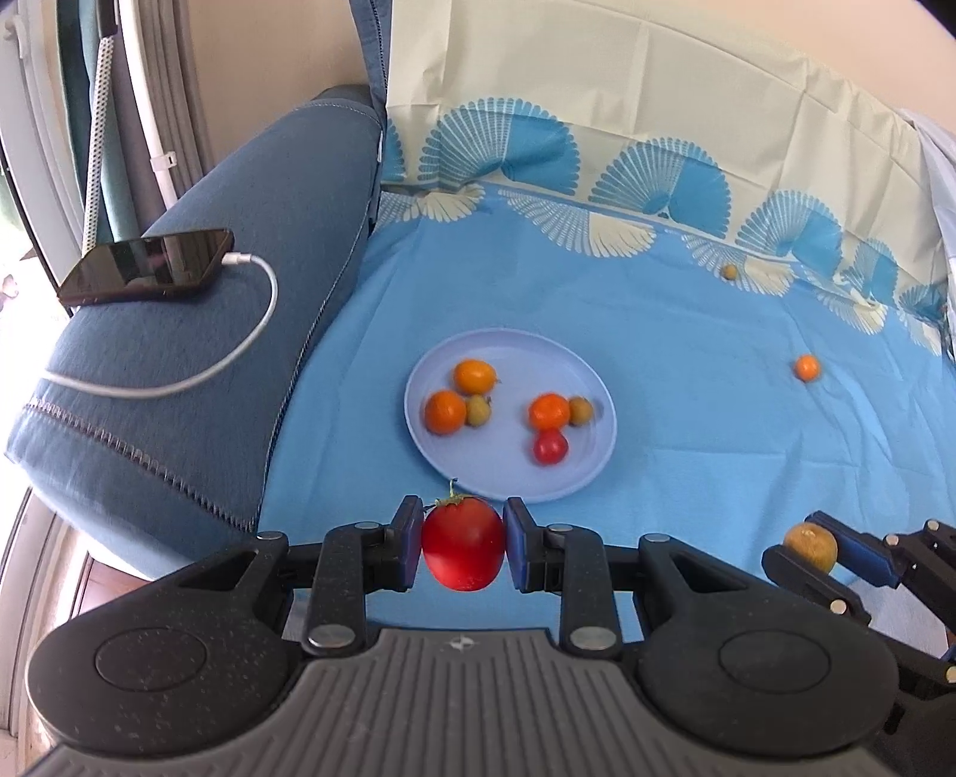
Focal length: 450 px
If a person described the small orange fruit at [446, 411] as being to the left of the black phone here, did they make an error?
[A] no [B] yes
[B] yes
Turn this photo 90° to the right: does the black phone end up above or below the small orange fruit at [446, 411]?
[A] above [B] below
[A] above
